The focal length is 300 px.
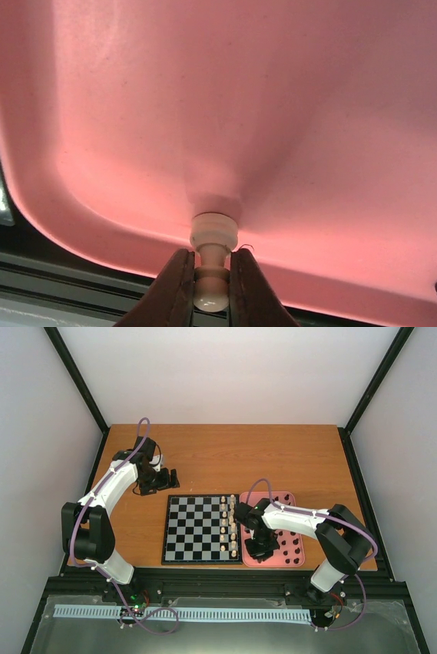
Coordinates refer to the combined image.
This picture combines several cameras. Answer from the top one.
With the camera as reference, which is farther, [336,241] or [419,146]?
[336,241]

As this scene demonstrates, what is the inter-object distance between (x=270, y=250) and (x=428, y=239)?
5.3cm

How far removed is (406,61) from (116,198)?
0.086 meters

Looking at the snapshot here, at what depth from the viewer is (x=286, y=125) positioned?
7.4cm

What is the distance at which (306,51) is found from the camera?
0.201 feet

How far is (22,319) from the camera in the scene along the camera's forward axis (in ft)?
0.601

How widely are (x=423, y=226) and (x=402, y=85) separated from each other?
0.184 ft

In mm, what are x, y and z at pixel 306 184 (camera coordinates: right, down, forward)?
(26, 6, 88)

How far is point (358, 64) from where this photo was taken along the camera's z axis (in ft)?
0.205

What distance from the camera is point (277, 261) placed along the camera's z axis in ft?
0.386

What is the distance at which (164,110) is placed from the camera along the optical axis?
0.073 meters

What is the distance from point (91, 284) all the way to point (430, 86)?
0.162 meters

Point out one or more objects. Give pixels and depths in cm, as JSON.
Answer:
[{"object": "tray floor", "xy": [271, 91], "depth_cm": 6.8}, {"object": "cream-white pawn", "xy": [212, 260], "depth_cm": 9.2}]

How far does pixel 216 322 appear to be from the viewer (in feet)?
0.561

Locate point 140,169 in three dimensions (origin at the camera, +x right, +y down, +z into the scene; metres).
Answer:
(-0.023, 0.002, 0.087)

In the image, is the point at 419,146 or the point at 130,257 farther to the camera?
the point at 130,257

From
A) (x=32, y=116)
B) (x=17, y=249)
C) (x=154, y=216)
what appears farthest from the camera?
(x=17, y=249)

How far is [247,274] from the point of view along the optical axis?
0.074 metres
